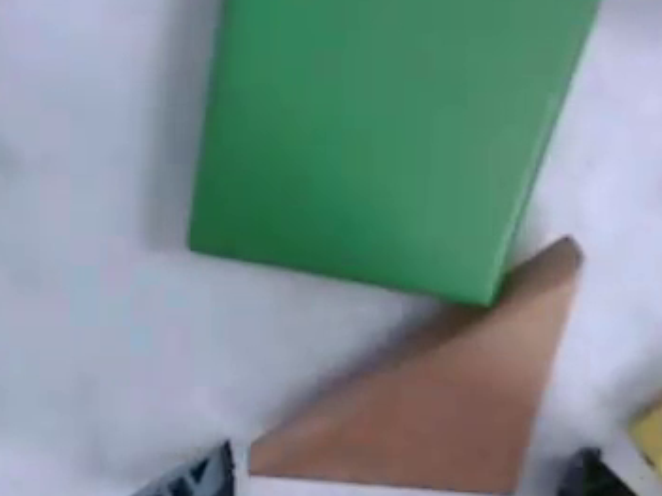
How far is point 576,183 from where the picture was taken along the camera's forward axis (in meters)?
0.100

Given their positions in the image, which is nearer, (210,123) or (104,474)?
(210,123)

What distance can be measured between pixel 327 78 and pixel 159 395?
0.159ft

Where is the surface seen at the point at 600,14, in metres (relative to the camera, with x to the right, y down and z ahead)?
(0.028, -0.024, 0.093)

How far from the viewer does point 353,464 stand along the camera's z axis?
0.347ft

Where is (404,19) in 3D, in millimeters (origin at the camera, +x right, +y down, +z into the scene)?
(7, -21, 82)

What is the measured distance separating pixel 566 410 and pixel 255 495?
43 millimetres

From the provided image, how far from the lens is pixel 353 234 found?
9.0 centimetres

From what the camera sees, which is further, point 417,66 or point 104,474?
point 104,474

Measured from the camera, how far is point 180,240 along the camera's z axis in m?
0.100

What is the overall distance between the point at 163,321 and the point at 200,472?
0.069ft

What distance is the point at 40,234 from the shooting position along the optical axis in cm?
9.9

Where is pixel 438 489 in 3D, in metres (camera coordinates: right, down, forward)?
(0.014, 0.031, 0.108)

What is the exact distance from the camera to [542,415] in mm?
112

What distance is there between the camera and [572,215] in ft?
0.332

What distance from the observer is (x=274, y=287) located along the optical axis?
103 mm

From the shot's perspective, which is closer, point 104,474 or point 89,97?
point 89,97

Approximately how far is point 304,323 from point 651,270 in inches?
1.65

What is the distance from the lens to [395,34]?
3.25 inches

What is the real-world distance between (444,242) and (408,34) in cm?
2.1

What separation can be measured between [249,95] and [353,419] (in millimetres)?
42
